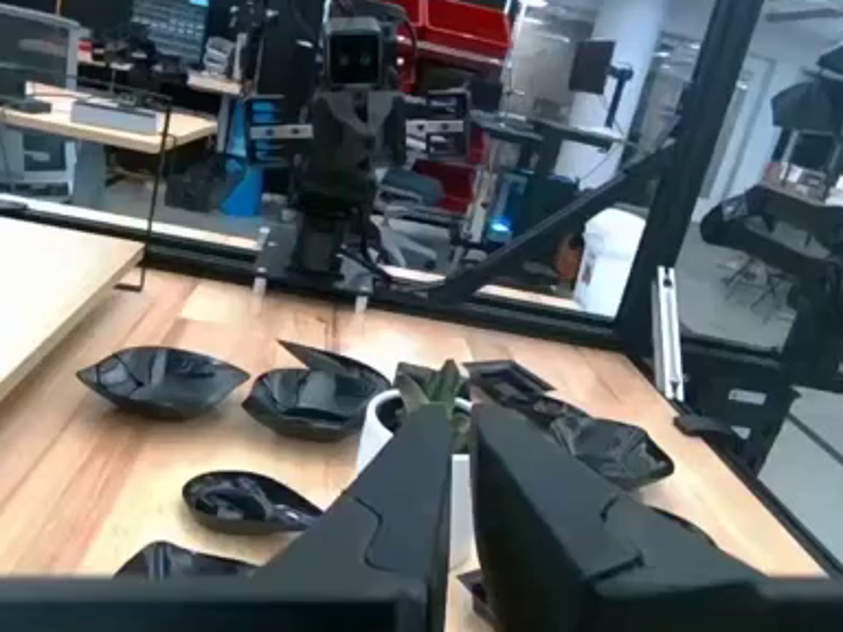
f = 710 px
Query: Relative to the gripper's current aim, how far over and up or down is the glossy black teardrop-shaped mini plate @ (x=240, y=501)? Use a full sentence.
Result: You point straight at the glossy black teardrop-shaped mini plate @ (x=240, y=501) after moving 96 mm to the left and 168 mm down.
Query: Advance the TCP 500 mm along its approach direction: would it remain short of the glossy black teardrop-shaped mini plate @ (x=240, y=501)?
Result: No.
